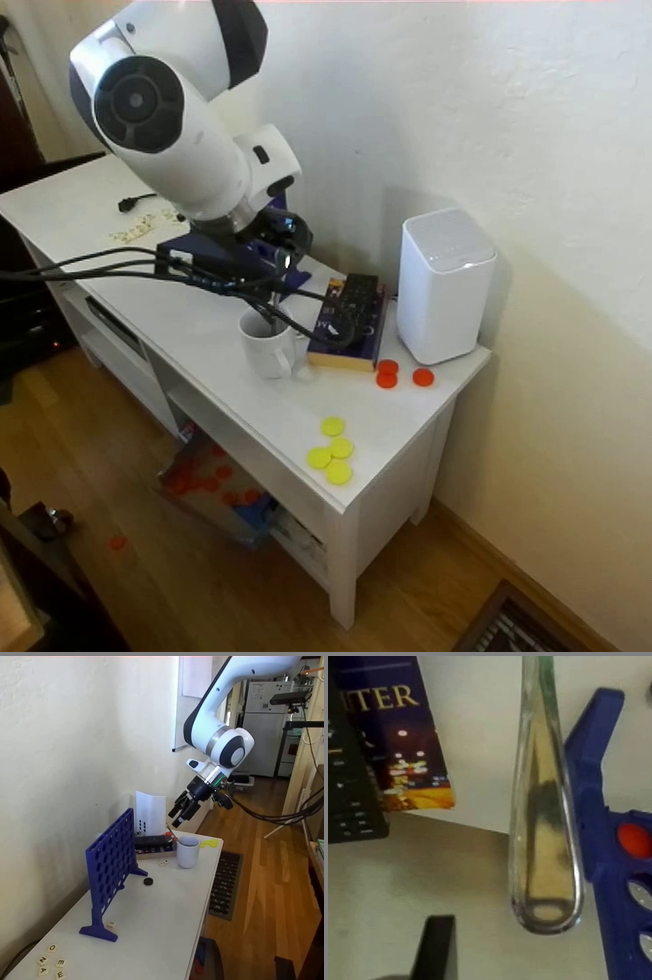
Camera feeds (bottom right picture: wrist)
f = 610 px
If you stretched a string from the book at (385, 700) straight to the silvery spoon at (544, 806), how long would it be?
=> 14.2 centimeters.
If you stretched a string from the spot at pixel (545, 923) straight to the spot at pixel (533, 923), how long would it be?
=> 0.3 centimeters.
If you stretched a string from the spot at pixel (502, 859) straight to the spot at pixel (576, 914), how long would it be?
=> 30.9 centimeters.
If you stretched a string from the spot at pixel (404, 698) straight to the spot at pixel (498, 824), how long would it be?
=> 15.1 centimeters.
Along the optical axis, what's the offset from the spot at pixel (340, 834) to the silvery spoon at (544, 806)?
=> -15.5 centimeters.
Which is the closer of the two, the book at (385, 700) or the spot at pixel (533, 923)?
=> The spot at pixel (533, 923).
